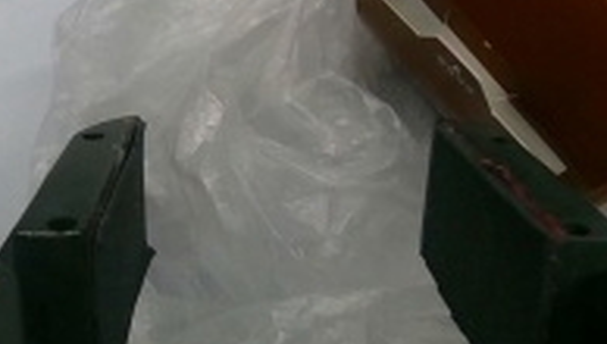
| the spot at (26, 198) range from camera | 12.7 centimetres. |
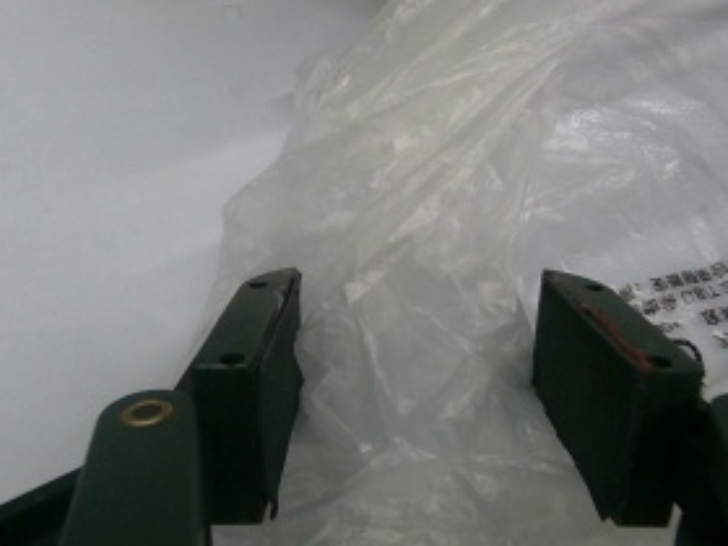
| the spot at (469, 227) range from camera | 11.2 centimetres. |
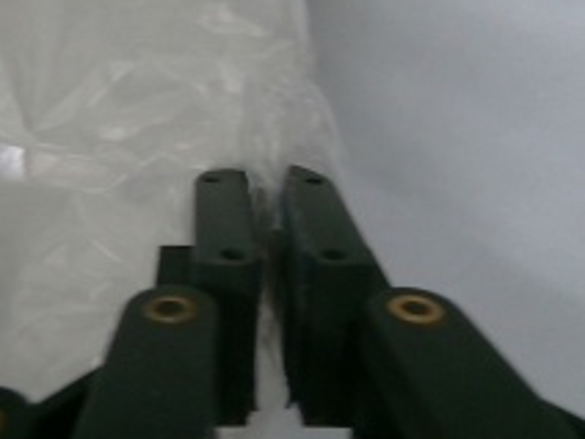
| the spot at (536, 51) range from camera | 14.5 centimetres. |
